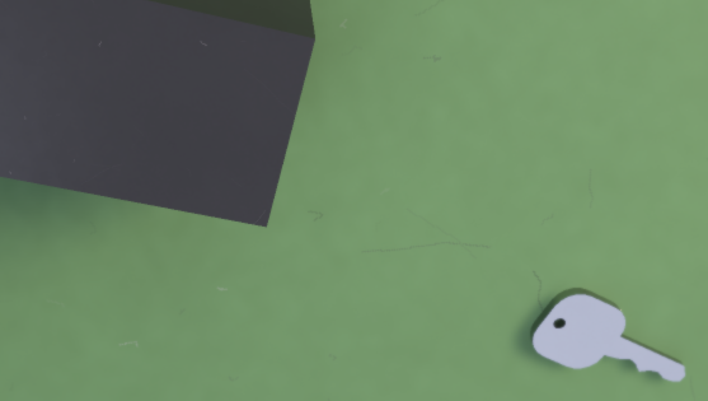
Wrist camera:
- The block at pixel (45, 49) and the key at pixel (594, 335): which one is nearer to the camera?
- The block.
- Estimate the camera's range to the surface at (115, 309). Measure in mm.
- 268 mm.
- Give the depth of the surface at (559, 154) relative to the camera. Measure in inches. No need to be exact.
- 10 in.
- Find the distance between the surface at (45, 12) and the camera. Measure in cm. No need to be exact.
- 17 cm.
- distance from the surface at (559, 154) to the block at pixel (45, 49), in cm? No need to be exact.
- 14 cm.
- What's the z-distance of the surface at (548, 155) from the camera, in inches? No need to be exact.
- 10 in.
